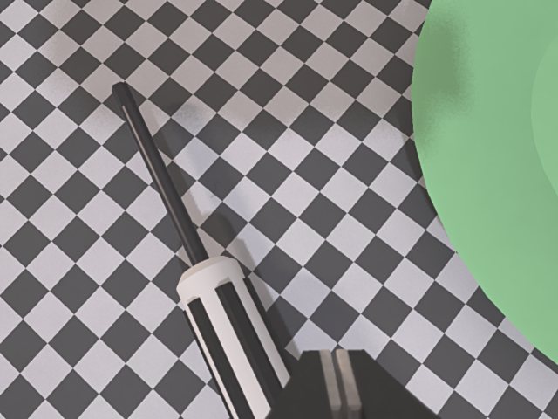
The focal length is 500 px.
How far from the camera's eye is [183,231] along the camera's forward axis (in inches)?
6.44

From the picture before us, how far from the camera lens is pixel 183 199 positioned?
182mm

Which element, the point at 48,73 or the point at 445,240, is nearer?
the point at 445,240

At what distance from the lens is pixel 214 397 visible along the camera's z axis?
0.163 metres

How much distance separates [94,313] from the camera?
172 mm

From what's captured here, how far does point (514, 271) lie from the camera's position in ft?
0.517

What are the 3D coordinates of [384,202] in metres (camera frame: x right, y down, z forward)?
(0.038, -0.002, 0.179)

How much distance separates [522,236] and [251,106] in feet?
0.348

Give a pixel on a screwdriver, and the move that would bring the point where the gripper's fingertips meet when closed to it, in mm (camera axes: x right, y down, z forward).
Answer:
[217,298], offset (-28, -1, 60)

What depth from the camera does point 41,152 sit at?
189 mm

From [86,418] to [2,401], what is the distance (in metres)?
0.029

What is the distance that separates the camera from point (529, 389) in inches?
6.32

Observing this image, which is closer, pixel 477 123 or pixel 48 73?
pixel 477 123

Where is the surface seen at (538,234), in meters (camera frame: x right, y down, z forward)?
(0.085, 0.008, 0.164)

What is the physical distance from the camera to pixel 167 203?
0.547 feet

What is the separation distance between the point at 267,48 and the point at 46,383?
5.73 inches

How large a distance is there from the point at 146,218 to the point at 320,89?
0.082 meters
